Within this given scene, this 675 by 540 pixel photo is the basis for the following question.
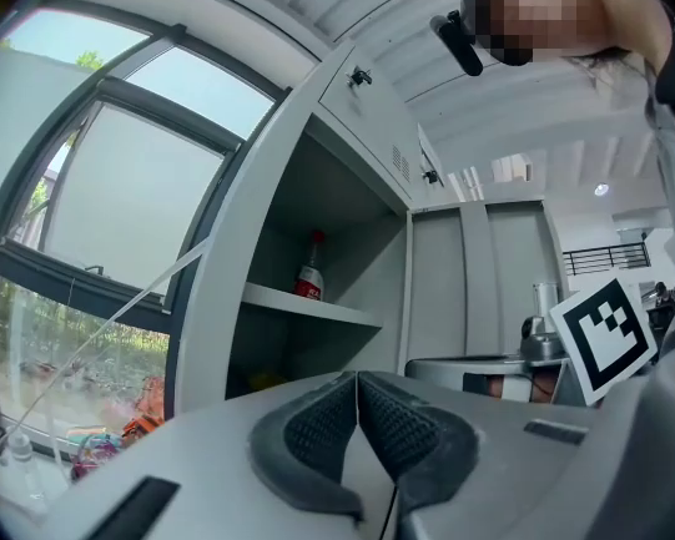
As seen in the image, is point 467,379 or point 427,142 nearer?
point 467,379

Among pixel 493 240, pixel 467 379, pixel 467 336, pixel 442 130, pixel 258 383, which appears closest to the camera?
pixel 467 379

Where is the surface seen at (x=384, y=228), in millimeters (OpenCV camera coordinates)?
(103, -91, 400)

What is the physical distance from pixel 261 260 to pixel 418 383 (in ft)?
1.715

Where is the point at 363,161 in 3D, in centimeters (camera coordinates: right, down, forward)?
(3.7, -16.3, 26.0)

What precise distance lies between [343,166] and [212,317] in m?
0.281

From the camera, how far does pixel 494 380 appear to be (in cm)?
8.6

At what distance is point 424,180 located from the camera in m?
0.446

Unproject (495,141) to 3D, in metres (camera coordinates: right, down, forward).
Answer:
(1.238, -1.068, 1.049)

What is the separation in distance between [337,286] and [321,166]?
267 mm

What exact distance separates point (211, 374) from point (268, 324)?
1.470 feet

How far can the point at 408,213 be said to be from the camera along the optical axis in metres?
0.339

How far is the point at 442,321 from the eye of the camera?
0.254m

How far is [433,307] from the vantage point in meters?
0.270

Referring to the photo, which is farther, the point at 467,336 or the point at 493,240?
the point at 493,240

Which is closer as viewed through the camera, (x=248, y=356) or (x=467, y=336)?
(x=467, y=336)

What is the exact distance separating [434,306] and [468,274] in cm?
7.2

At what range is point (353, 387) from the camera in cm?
9.6

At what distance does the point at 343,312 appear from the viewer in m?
0.264

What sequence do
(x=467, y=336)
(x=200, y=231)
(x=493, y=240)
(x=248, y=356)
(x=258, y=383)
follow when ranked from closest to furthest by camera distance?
(x=467, y=336) → (x=493, y=240) → (x=258, y=383) → (x=248, y=356) → (x=200, y=231)

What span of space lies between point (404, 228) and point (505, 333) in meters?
0.255

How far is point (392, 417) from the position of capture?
69 mm

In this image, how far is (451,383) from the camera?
0.341 ft
